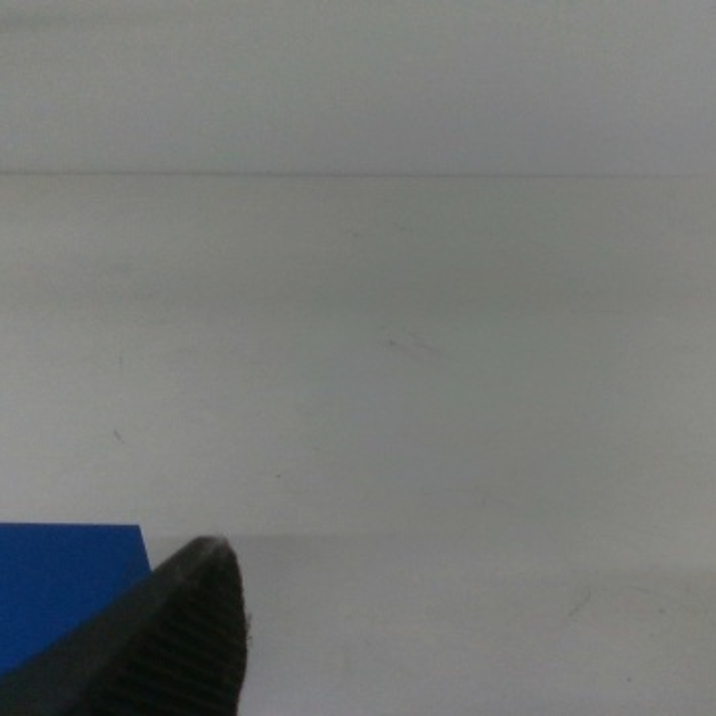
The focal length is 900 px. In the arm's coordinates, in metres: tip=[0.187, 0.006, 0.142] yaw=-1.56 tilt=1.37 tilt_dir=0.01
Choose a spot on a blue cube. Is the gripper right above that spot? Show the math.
Blue cube: pixel (4, 599)
Where the gripper would land: below the image
Gap right in the image ≈ -0.128 m
Gap up in the image ≈ 0.085 m
Image right, in the arm's axes = (cos(yaw), sin(yaw)) = (cos(-1.56), sin(-1.56)) = (0.011, -1.000)
Image up, in the arm's axes = (-sin(yaw), cos(yaw)) = (1.000, 0.011)
Move = gap right × image right + gap up × image up = -0.128 × (0.011, -1.000) + 0.085 × (1.000, 0.011) = (0.084, 0.129) m
Goal = tip + move = (0.187, 0.006) + (0.084, 0.129) = (0.271, 0.135) m
Length of the move = √(0.084² + 0.129²) = 0.154 m
Lined up (within 0.02 m)? 0.154 ≥ 0.02, so no
